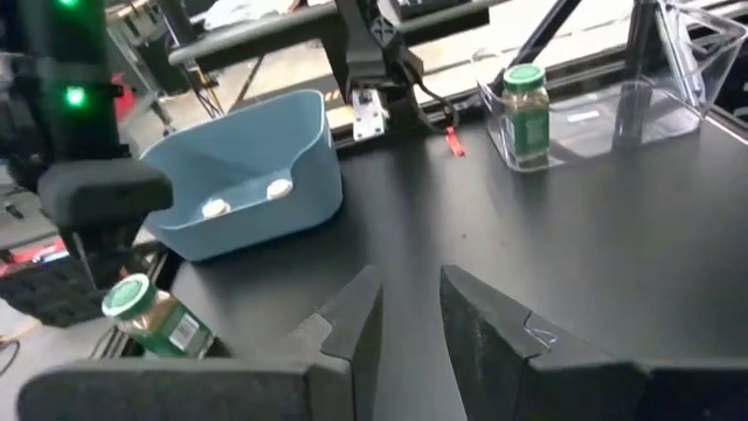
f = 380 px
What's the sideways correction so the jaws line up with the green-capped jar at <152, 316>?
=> 0.217 metres left
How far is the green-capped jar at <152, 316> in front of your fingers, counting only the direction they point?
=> 0.195 metres
